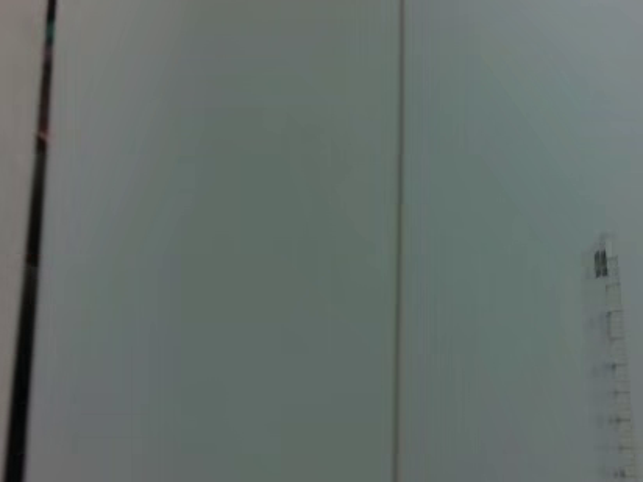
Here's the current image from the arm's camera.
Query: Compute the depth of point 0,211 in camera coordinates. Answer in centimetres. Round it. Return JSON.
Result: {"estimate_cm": 80}
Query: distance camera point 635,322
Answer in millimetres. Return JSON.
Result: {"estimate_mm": 404}
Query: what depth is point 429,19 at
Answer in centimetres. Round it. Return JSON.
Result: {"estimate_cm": 52}
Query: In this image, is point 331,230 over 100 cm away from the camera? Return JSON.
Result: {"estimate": false}
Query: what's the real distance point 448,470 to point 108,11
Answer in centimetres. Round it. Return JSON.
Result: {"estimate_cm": 49}
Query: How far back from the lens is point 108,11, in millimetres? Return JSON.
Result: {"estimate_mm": 780}
